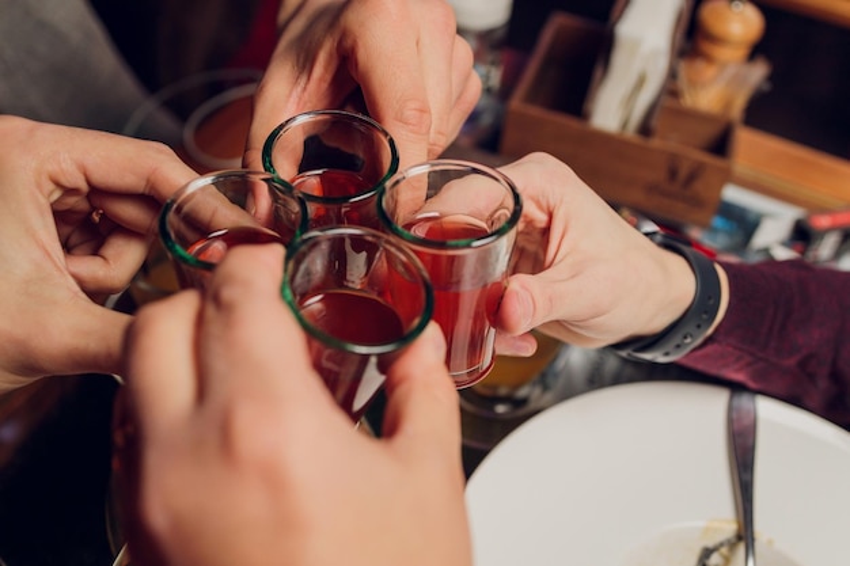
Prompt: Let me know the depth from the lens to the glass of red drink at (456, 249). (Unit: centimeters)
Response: 39.7

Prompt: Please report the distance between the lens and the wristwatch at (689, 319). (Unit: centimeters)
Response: 52.5

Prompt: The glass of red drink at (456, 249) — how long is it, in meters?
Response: 0.087

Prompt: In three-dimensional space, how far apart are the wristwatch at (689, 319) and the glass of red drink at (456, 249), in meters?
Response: 0.174

